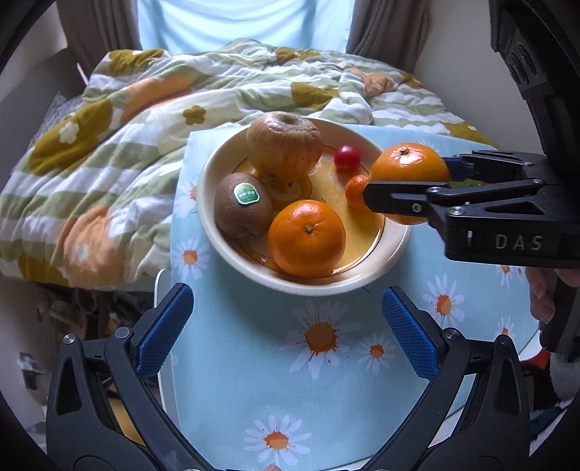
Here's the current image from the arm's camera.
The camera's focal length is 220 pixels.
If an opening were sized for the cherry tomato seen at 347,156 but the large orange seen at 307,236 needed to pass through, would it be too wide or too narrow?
too narrow
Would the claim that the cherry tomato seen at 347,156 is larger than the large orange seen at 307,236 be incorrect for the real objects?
yes
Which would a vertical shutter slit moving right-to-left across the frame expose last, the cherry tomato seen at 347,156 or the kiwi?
the kiwi
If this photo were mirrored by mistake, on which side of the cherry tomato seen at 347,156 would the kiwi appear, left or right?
right
